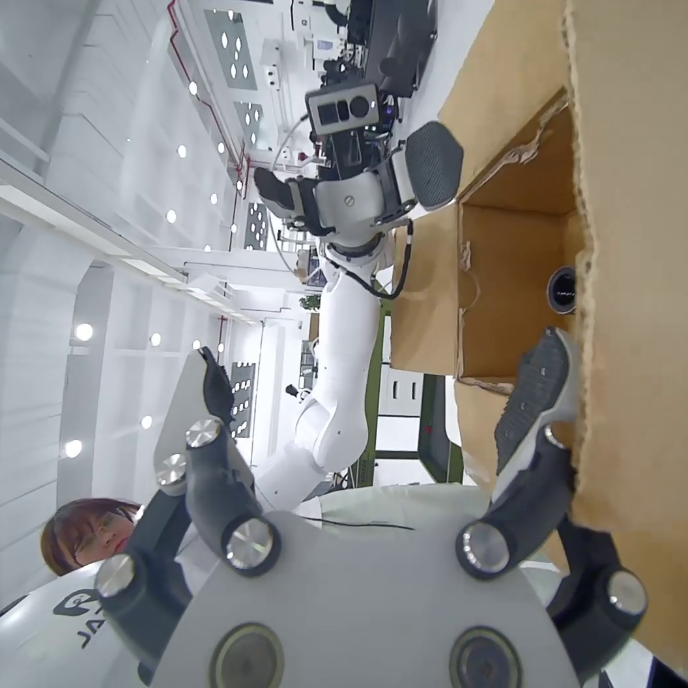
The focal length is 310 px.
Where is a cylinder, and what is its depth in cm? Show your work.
Position in the image: (561, 290)
Endpoints: (561, 267), (561, 315)
Apparent span = 315 - 267 = 48 px
True span ≈ 5.2 cm
Distance = focal length × true span / apparent span = 310 × 5.2 / 48 = 33.6 cm
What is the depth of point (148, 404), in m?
5.427
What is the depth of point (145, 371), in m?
5.307
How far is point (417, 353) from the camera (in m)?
0.470
